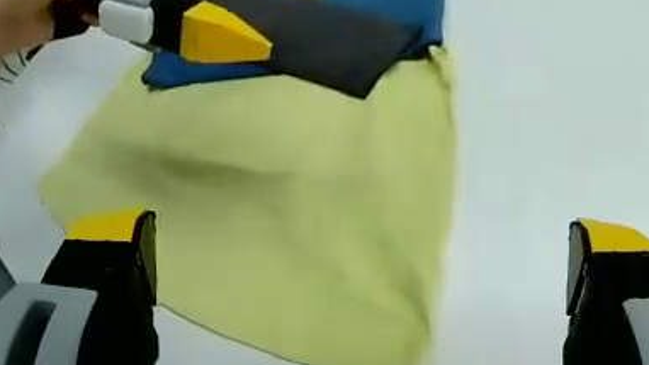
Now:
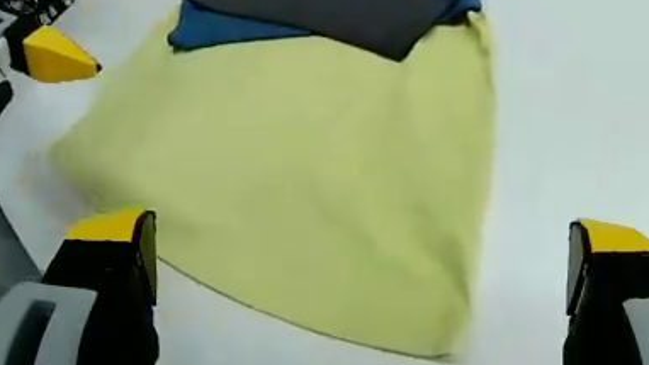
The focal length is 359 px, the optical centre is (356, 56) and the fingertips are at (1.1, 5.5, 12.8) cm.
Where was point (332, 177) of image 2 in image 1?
[298, 214]
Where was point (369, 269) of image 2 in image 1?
[335, 301]
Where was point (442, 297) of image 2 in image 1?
[405, 328]
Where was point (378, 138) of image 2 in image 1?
[341, 175]
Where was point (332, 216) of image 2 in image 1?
[299, 251]
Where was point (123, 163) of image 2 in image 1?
[104, 200]
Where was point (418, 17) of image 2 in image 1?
[382, 52]
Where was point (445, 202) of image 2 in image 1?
[408, 236]
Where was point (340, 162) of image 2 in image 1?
[306, 199]
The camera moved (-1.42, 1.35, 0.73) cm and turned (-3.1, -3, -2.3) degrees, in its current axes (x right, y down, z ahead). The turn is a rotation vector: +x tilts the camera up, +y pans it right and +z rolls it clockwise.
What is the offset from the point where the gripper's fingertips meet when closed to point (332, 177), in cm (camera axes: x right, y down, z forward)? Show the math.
Same point in image 1: (298, 214)
Lens distortion: too large to triangulate
Depth by eye ≈ 20.3 cm
Right of the camera ≈ -1.4 cm
Down from the camera ≈ 7.1 cm
From the fingertips = (right, down, depth) - fingertips = (-1.4, 7.1, 20.3) - (1.1, 5.5, 12.8) = (-2.5, 1.6, 7.5) cm
Between the fingers? no
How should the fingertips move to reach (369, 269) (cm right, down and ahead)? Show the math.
Same point in image 1: (335, 301)
Lens distortion: too large to triangulate
Depth by eye ≈ 15.8 cm
Right of the camera ≈ 0.7 cm
Down from the camera ≈ 10.7 cm
From the fingertips = (right, down, depth) - fingertips = (0.7, 10.7, 15.8) - (1.1, 5.5, 12.8) = (-0.4, 5.2, 3.0) cm
Between the fingers? no
